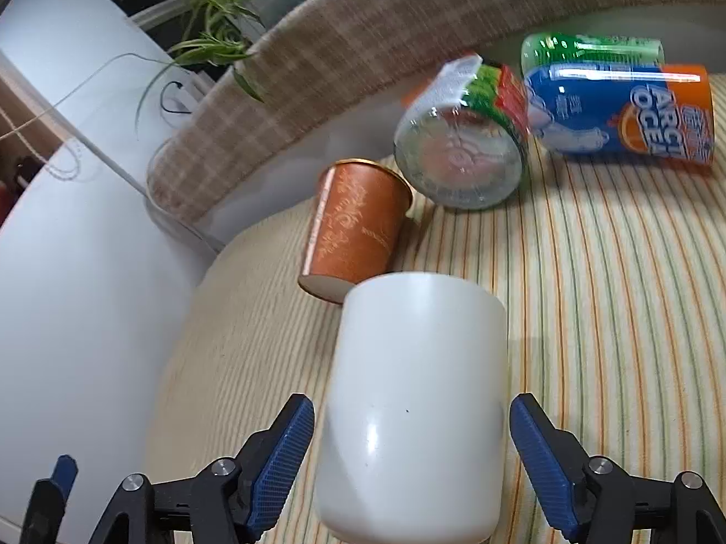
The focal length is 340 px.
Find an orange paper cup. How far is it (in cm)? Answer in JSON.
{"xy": [358, 225], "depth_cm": 19.8}
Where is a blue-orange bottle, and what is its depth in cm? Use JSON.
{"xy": [628, 109], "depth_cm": 13.3}
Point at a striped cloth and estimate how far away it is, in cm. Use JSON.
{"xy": [665, 329], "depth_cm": 12.1}
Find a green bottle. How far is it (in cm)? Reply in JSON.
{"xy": [589, 49], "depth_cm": 16.3}
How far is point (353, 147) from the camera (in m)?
0.37
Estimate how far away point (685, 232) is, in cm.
13.2
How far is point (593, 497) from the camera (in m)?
0.06
